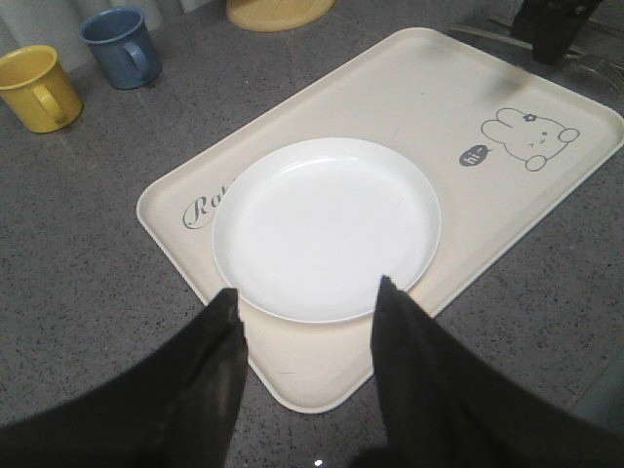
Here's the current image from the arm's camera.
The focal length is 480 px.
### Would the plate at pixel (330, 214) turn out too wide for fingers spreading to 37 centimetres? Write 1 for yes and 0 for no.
0

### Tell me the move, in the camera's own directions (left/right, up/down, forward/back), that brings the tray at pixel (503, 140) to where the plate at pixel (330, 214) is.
left: 15.8 centimetres / down: 6.7 centimetres / back: 2.9 centimetres

